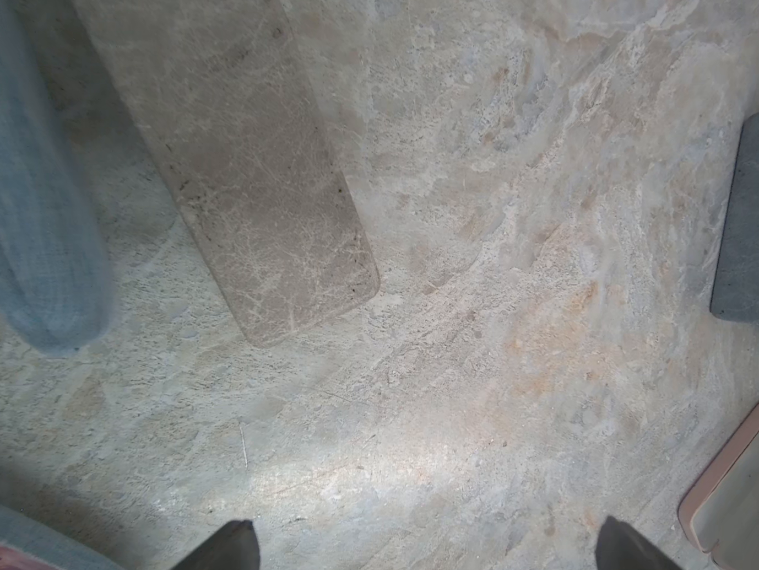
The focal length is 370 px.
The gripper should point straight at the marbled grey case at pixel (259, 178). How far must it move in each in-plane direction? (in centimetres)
6.9 centimeters left, 6.9 centimeters up.

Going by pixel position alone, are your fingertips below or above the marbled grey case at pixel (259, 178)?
Below.

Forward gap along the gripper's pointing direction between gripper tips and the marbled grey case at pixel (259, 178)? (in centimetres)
Around 9.4 centimeters.

